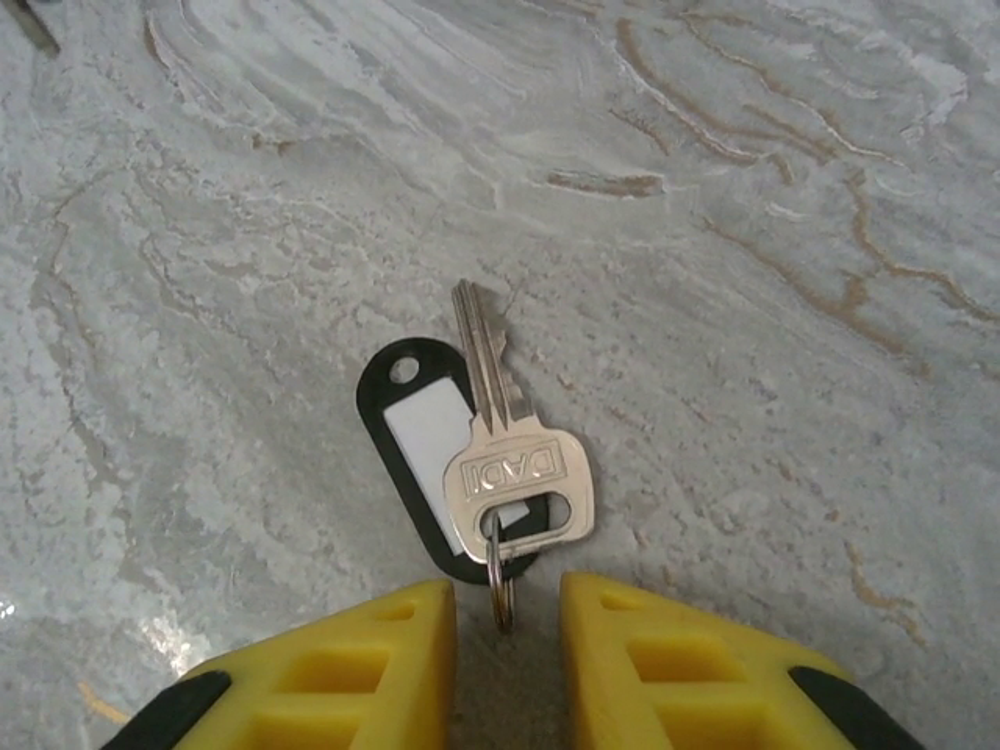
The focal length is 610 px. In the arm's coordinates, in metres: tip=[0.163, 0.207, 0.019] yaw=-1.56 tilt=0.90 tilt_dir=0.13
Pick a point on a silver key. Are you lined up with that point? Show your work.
Silver key: at (516, 461)
Spot straight below the gripper: (513, 609)
Error right in the image ≈ 0.001 m
Error up in the image ≈ 0.025 m
Image right, in the arm's axes = (cos(yaw), sin(yaw)) = (cos(-1.56), sin(-1.56)) = (0.011, -1.000)
Image up, in the arm's axes = (-sin(yaw), cos(yaw)) = (1.000, 0.011)
Move = error right * image right + error up * image up = 0.001 * (0.011, -1.000) + 0.025 * (1.000, 0.011) = (0.025, -0.001) m
New position = tip + move = (0.163, 0.207) + (0.025, -0.001) = (0.188, 0.206) m
Length of the move = sqrt(0.025^2 + (-0.001)^2) = 0.025 m
Lined up (within 0.02 m)? 0.025 >= 0.02, so no
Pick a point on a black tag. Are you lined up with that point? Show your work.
Black tag: at (411, 453)
Spot straight below the gripper: (513, 609)
Error right in the image ≈ -0.018 m
Error up in the image ≈ 0.027 m
Image right, in the arm's axes = (cos(yaw), sin(yaw)) = (cos(-1.56), sin(-1.56)) = (0.011, -1.000)
Image up, in the arm's axes = (-sin(yaw), cos(yaw)) = (1.000, 0.011)
Move = error right * image right + error up * image up = -0.018 * (0.011, -1.000) + 0.027 * (1.000, 0.011) = (0.027, 0.018) m
New position = tip + move = (0.163, 0.207) + (0.027, 0.018) = (0.190, 0.225) m
Length of the move = sqrt(0.027^2 + 0.018^2) = 0.032 m
Lined up (within 0.02 m)? 0.032 >= 0.02, so no
